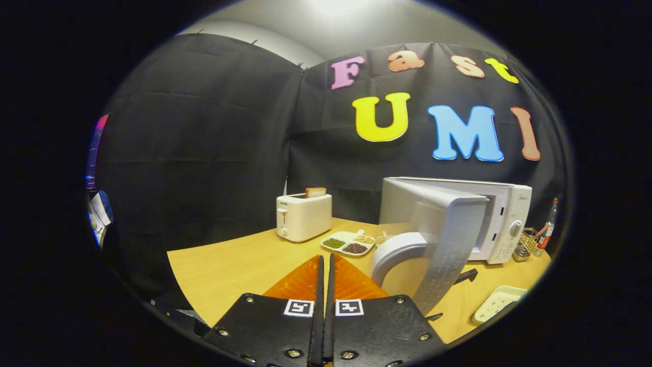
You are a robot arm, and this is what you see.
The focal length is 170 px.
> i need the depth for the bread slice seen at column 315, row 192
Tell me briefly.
The camera is 58.8 cm from the bread slice seen at column 315, row 192.
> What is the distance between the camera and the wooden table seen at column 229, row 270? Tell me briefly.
31.1 cm.
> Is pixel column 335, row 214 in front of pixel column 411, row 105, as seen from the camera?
nope
